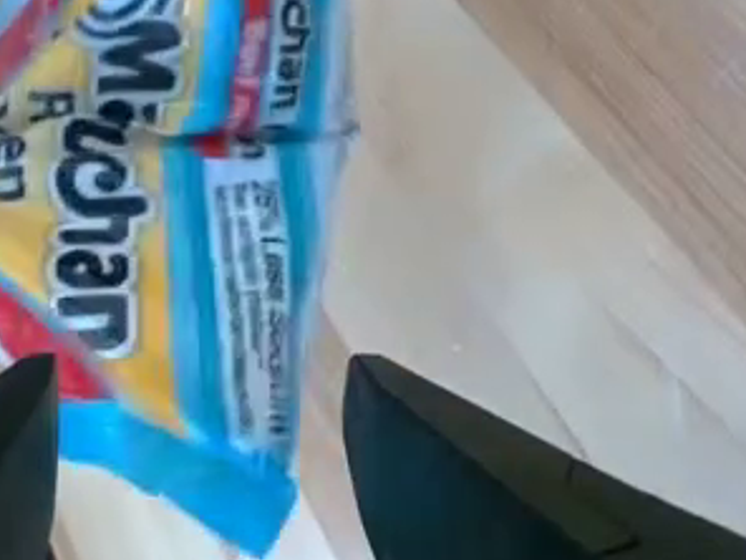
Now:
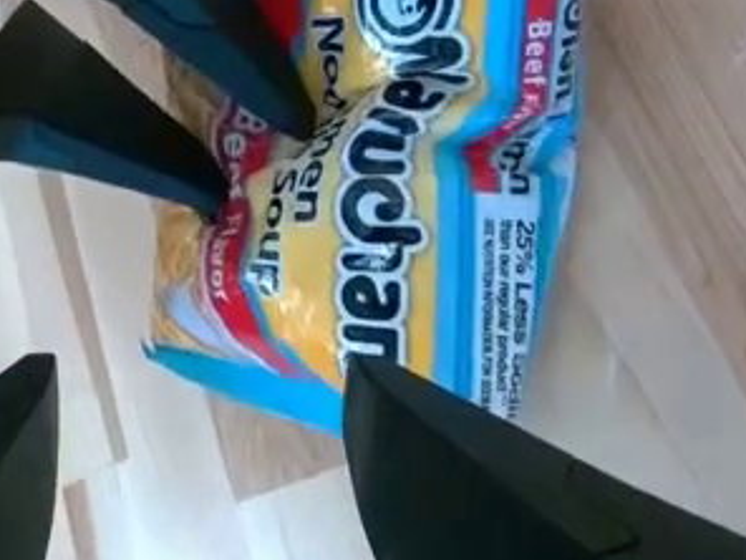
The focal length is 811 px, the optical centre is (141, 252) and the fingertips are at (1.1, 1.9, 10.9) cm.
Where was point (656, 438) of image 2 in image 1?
[738, 458]
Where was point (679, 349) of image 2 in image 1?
[737, 367]
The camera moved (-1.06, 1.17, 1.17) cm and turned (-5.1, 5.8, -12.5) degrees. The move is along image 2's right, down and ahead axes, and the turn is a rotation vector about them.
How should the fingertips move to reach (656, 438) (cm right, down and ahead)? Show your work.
Match in image 1: (738, 458)
Lens distortion: small
Corrected for the turn = (738, 458) rotated by (5.1, -5.8, 12.5) degrees = (563, 478)
Parallax in x = 563 - 656 = -93 px
Pixels from centre = 563 - 141 = 422 px
Depth = (focal length · move right - pixels from centre · move ahead) / parallax = (811 · (-1.06) - 422 · 1.17) / (-93) = (-859.66 - 493.74) / (-93) = -1353.4 / (-93) = 14.6 cm
Right of the camera = (x - centre x) · depth / focal length = (656 - 141) · 14.6 / 811 = 9.3 cm
Down from the camera = (y - centre y) · depth / focal length = (438 - 252) · 14.6 / 811 = 3.3 cm
From the fingertips = (right, down, depth) - fingertips = (9.3, 3.3, 14.6) - (1.1, 1.9, 10.9) = (8.2, 1.4, 3.7) cm
Would closing now pinch that exact spot? no
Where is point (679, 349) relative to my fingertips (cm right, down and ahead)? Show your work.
Match in image 1: (737, 367)
Lens distortion: small
Corrected for the turn = (737, 367) rotated by (5.1, -5.8, 12.5) degrees = (585, 397)
Parallax in x = 585 - 679 = -94 px
Pixels from centre = 585 - 141 = 444 px
Depth = (focal length · move right - pixels from centre · move ahead) / parallax = (811 · (-1.06) - 444 · 1.17) / (-94) = (-859.66 - 519.48) / (-94) = -1379.14 / (-94) = 14.7 cm
Right of the camera ≈ 9.9 cm
Down from the camera ≈ 1.8 cm
From the fingertips = (right, down, depth) - fingertips = (9.9, 1.8, 14.7) - (1.1, 1.9, 10.9) = (8.8, -0.1, 3.8) cm
Would closing now pinch that exact spot? no
